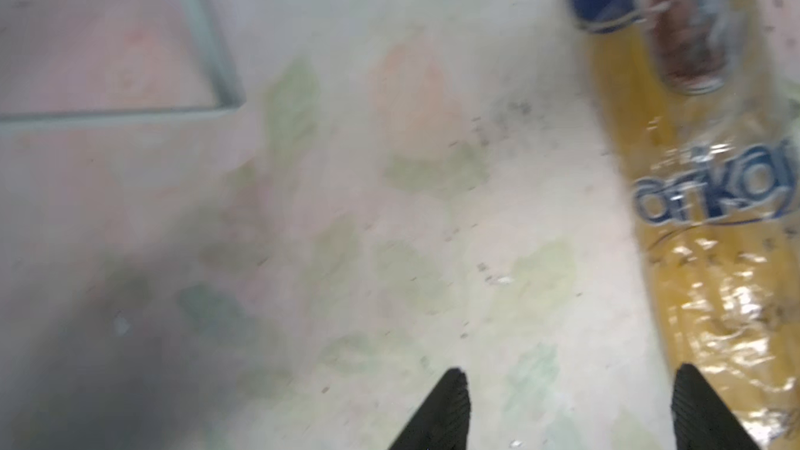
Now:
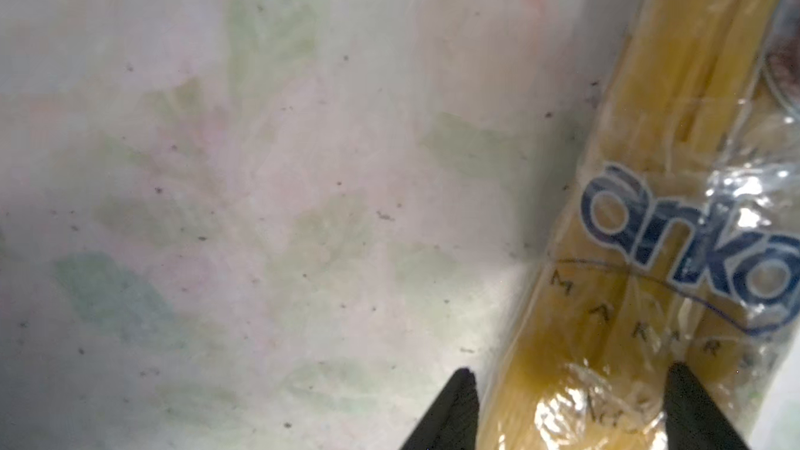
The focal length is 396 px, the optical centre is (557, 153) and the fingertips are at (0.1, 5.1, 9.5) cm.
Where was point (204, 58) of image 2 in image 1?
[255, 146]
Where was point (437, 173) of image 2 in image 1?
[394, 193]
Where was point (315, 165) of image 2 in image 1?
[322, 201]
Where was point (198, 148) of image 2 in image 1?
[255, 203]
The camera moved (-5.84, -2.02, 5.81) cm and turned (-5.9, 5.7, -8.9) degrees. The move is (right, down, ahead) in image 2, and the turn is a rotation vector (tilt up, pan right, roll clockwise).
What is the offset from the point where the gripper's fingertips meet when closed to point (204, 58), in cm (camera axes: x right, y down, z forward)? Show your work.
Same point in image 1: (255, 146)
Lens distortion: small, but non-square pixels can throw off triangulation
Depth by eye: about 11.8 cm
Right of the camera: about -10.6 cm
Down from the camera: about -2.7 cm
Offset = (right, down, depth) - fingertips = (-10.6, -2.7, 11.8) - (0.1, 5.1, 9.5) = (-10.7, -7.8, 2.3) cm
Would closing now pinch that exact spot? no
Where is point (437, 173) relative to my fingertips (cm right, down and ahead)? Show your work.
Same point in image 1: (394, 193)
Lens distortion: small
Without the rotation = (394, 193) rotated by (5.9, -5.7, 8.9) degrees = (345, 123)
Disparity in x = 345 - 437 = -92 px
Pixels from centre = 345 - 557 = -212 px
Depth = (focal length * move right - pixels from centre * move ahead) / disparity = (396 * (-5.84) - (-212) * 5.81) / (-92) = (-2312.64 - (-1231.72)) / (-92) = -1080.92 / (-92) = 11.7 cm
Right of the camera = (x - centre x) * depth / focal length = (437 - 557) * 11.7 / 396 = -3.5 cm
Down from the camera = (y - centre y) * depth / focal length = (173 - 153) * 11.7 / 396 = 0.6 cm
Offset = (right, down, depth) - fingertips = (-3.5, 0.6, 11.7) - (0.1, 5.1, 9.5) = (-3.6, -4.5, 2.2) cm
Would closing now pinch that exact spot? no
